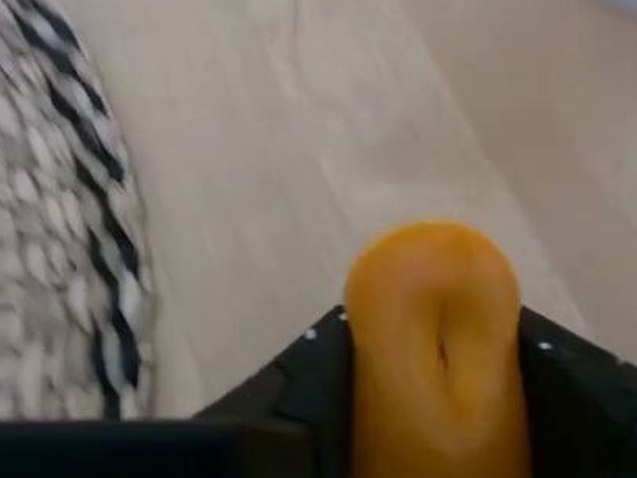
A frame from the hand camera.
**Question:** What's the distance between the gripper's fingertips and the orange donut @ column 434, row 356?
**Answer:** 0.9 in

